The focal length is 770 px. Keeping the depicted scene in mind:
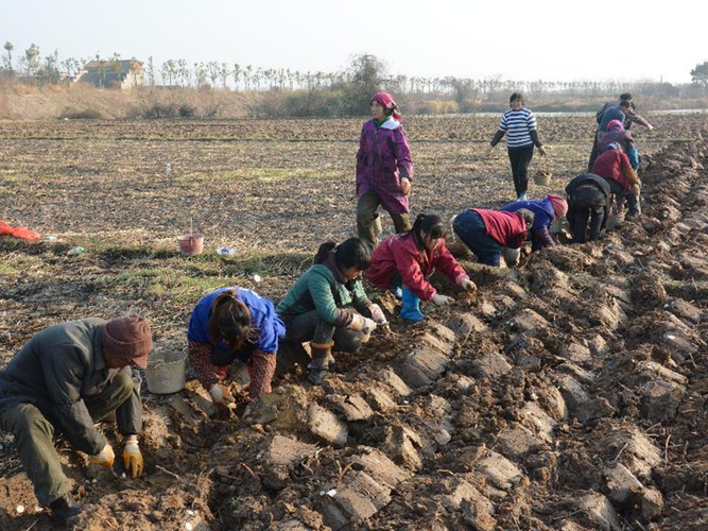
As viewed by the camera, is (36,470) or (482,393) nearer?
(36,470)

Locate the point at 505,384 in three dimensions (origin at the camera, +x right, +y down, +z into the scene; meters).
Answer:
(0.93, 0.73, 4.71)

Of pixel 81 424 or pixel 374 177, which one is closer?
pixel 81 424

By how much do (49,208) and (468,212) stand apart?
688 cm

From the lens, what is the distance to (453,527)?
3263 mm

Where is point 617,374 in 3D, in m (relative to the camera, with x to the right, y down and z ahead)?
(1.66, 0.69, 4.84)

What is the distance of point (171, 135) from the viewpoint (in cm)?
2643

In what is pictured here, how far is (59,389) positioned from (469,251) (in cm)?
496

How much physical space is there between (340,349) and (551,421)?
5.56 ft

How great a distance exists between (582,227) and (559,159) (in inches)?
350

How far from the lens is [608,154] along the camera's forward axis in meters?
9.33

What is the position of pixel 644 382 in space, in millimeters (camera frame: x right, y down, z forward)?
(1756, 708, 4621)

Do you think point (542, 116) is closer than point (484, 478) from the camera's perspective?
No

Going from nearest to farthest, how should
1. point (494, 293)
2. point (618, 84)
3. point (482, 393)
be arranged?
point (482, 393)
point (494, 293)
point (618, 84)

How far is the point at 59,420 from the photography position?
366cm

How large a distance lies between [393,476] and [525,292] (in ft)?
10.9

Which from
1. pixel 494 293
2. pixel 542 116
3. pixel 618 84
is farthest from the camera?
pixel 618 84

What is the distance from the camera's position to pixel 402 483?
364cm

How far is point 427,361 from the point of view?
5036 mm

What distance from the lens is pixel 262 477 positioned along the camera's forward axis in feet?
12.2

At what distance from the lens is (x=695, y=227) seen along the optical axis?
30.4ft

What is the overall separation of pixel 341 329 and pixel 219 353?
962 mm

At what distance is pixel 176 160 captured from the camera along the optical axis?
17943mm
